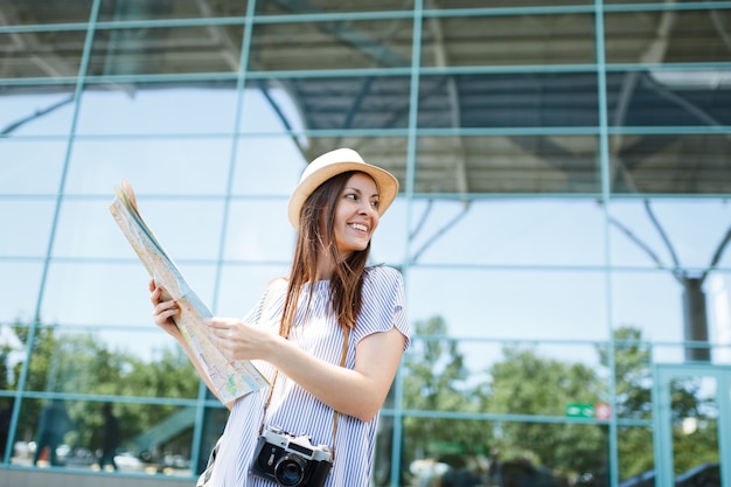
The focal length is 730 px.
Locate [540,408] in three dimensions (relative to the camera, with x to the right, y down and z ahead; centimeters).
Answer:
(246, 232, 1027)

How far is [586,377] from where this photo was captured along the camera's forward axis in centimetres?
1024

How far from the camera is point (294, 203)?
6.51 ft

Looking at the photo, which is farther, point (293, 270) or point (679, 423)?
point (679, 423)

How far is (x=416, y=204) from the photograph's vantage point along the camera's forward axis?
11.2 m

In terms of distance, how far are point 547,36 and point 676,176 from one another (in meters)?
2.98

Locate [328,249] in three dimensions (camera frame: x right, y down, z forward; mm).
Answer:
(-93, 15, 1841)

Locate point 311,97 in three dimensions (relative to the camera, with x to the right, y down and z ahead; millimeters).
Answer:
(-885, -2379, 11883)

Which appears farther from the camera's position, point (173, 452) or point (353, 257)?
point (173, 452)

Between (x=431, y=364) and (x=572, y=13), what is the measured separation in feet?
19.7

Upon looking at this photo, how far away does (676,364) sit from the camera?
10.1 metres

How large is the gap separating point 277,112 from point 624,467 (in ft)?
24.2

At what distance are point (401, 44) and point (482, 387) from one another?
221 inches

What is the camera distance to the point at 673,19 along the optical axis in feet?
37.9

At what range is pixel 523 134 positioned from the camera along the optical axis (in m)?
11.5

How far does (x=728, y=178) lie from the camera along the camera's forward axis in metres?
11.0

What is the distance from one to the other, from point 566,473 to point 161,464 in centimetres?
561

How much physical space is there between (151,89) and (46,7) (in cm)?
263

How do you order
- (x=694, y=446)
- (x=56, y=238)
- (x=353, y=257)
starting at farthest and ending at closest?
(x=56, y=238)
(x=694, y=446)
(x=353, y=257)

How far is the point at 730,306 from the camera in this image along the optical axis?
403 inches

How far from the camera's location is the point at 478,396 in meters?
10.6

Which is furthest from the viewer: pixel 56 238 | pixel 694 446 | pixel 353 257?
pixel 56 238

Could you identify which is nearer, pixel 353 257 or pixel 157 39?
pixel 353 257
